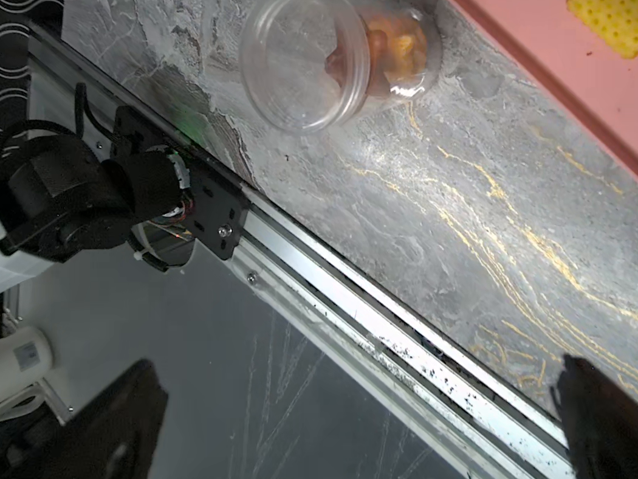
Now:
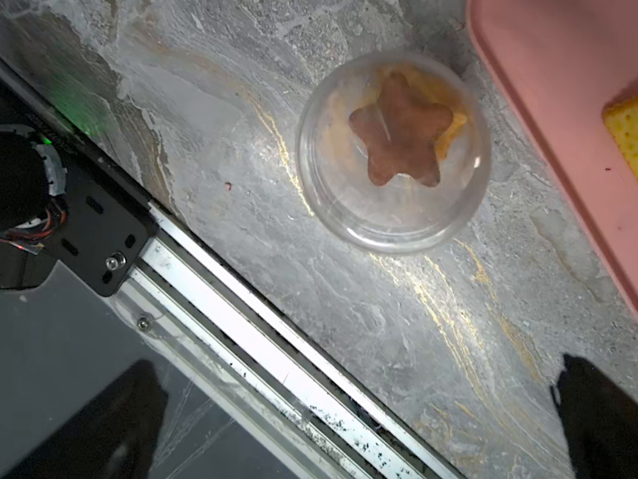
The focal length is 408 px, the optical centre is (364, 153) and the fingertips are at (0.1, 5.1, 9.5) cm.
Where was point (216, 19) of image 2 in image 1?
[256, 33]
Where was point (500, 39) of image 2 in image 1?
out of view
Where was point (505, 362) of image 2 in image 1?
[541, 274]
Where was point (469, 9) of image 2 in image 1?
out of view
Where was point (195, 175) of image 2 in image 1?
[265, 155]
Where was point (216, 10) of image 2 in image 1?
[254, 26]
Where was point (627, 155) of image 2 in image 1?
[599, 32]
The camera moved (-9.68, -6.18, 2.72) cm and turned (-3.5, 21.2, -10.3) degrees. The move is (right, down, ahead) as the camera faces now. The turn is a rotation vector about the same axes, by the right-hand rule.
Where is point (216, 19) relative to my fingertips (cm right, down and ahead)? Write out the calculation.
Match in image 1: (256, 33)
Lens distortion: small
Without the rotation = (256, 33) rotated by (3.5, -21.2, 10.3) degrees = (96, -57)
Disparity in x = 96 - 216 = -120 px
Pixels from centre = 96 - 364 = -268 px
Depth = (focal length * move right - pixels from centre * move ahead) / disparity = (408 * (-9.68) - (-268) * 2.72) / (-120) = (-3949.44 - (-728.96)) / (-120) = -3220.48 / (-120) = 26.8 cm
Right of the camera ~ -9.7 cm
Down from the camera ~ -8.2 cm
From the fingertips = (right, down, depth) - fingertips = (-9.7, -8.2, 26.8) - (0.1, 5.1, 9.5) = (-9.8, -13.3, 17.3) cm
Between the fingers? no
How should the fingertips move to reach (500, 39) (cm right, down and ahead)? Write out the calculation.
Match in image 1: out of view, so can't triangulate
Depth ~ 23.6 cm
Right of the camera ~ 7.9 cm
Down from the camera ~ -6.1 cm
From the fingertips = (right, down, depth) - fingertips = (7.9, -6.1, 23.6) - (0.1, 5.1, 9.5) = (7.8, -11.2, 14.1) cm
Between the fingers? no
